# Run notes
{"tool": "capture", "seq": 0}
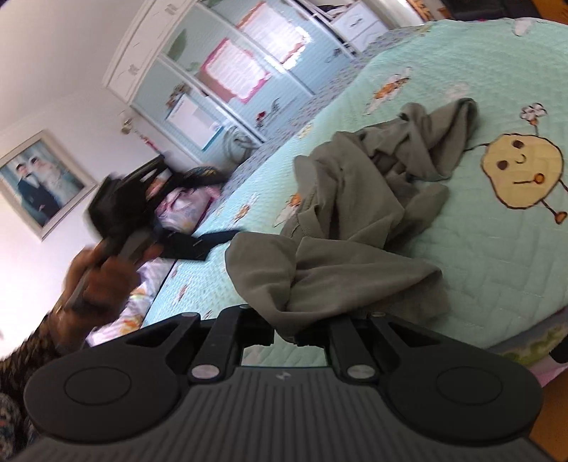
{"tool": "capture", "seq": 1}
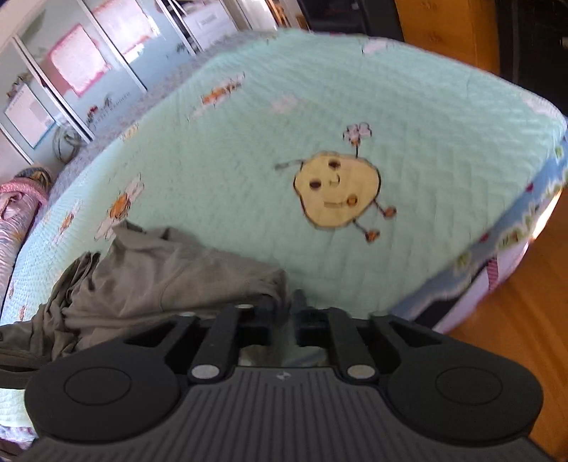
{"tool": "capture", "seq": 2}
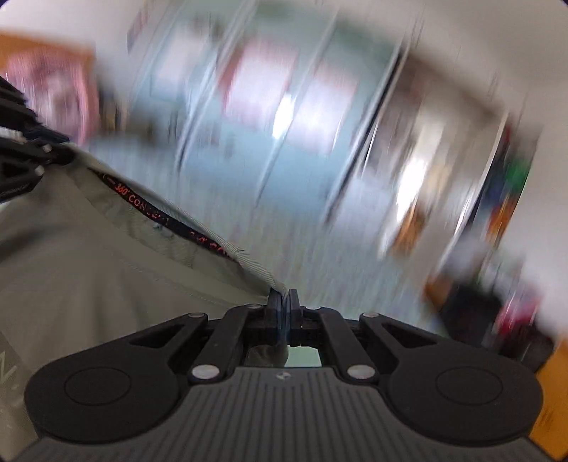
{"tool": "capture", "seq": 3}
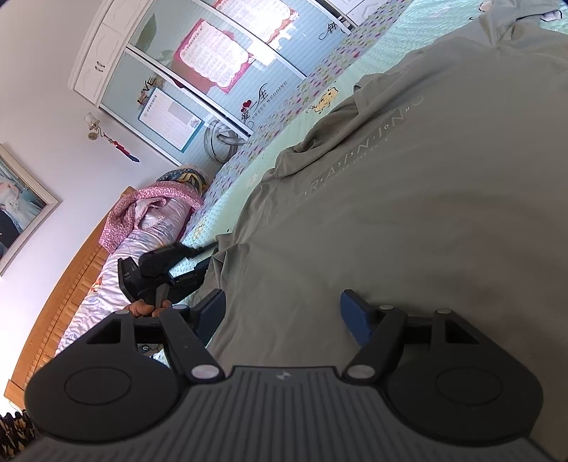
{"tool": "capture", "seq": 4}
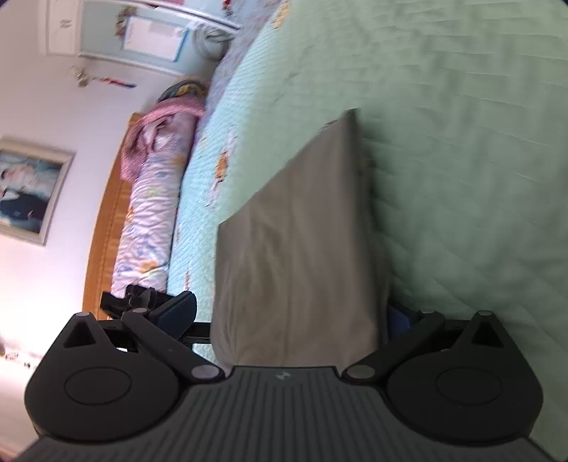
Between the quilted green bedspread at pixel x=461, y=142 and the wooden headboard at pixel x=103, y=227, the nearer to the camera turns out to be the quilted green bedspread.
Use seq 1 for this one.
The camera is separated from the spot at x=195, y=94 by 63.9 cm.
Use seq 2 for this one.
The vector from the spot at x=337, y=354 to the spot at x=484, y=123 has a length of 292.2 cm.
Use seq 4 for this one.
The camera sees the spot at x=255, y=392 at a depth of 5.0 cm.
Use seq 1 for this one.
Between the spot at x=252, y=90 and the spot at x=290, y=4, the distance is 255.8 cm.
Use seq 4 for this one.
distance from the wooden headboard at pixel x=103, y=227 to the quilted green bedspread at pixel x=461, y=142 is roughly 183.0 cm
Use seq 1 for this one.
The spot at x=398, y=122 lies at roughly 24.2 cm from the camera.
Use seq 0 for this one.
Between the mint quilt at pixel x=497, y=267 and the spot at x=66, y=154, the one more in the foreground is the mint quilt at pixel x=497, y=267.
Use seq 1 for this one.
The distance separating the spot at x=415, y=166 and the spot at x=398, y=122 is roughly 6.9 cm.
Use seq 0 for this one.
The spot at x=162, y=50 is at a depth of 206.3 cm.
